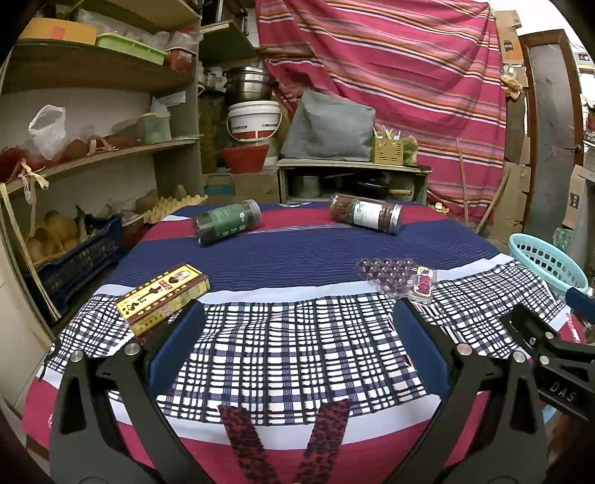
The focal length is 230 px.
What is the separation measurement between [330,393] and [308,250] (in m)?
0.24

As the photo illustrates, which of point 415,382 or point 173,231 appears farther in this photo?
point 173,231

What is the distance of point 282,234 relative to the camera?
426mm

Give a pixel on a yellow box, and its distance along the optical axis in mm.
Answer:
[163, 298], 225 mm

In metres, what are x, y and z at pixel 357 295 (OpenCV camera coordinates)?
(0.072, 0.069, 0.264)

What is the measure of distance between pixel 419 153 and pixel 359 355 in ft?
5.02

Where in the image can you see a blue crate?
[74,261]

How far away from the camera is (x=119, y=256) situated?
49.1 cm

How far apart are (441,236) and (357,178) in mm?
835

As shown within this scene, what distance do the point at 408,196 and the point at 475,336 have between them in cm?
104.8

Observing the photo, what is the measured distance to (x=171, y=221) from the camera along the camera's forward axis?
47.9 cm

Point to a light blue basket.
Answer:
[547, 261]

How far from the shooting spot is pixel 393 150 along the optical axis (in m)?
1.01

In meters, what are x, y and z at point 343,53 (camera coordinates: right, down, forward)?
(0.281, -1.133, 1.065)

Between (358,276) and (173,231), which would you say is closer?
(358,276)

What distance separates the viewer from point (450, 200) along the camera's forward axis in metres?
1.40

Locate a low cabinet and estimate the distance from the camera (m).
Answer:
[350,179], 1.188 m

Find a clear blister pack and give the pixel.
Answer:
[398,277]

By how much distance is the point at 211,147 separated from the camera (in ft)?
3.51

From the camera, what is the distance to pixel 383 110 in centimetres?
121.4

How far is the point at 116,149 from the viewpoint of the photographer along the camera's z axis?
430 millimetres

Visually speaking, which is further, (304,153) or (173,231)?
(304,153)

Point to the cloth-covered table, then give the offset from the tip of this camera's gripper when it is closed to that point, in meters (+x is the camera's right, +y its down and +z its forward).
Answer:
(298, 261), offset (0.001, 0.001, 0.210)
